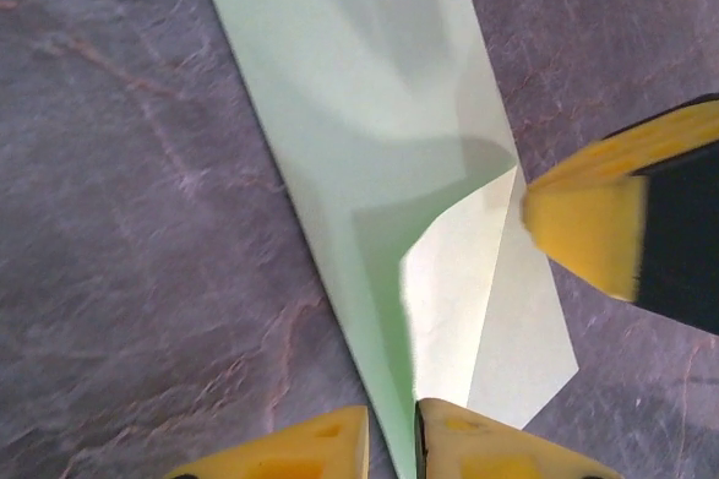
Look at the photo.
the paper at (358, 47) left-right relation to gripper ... left
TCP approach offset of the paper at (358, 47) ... 9 centimetres
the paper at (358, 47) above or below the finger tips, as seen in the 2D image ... above
